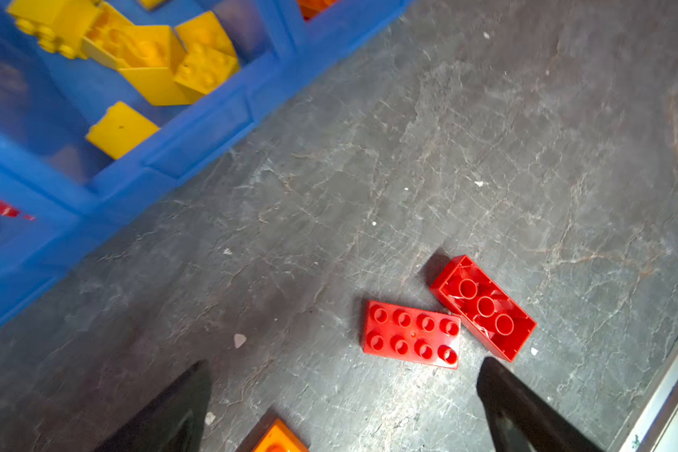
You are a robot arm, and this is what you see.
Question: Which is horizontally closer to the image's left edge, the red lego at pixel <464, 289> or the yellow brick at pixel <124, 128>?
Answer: the yellow brick

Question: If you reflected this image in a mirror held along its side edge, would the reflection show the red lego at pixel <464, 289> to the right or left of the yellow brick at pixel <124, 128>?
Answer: left

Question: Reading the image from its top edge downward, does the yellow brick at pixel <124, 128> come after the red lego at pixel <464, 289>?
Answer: no

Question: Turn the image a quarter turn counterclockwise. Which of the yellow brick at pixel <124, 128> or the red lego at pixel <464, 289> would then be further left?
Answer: the yellow brick

